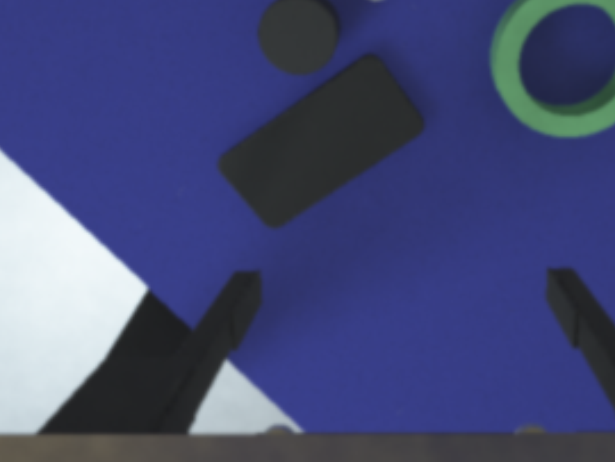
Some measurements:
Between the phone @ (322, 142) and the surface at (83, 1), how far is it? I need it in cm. 18.6 cm
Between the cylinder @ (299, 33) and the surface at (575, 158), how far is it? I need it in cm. 22.0 cm
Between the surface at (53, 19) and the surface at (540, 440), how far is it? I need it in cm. 46.1 cm
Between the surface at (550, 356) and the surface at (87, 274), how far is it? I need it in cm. 125.5 cm
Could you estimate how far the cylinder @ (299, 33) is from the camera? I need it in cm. 41.2 cm
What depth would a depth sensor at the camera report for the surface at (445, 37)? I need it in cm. 43.5 cm
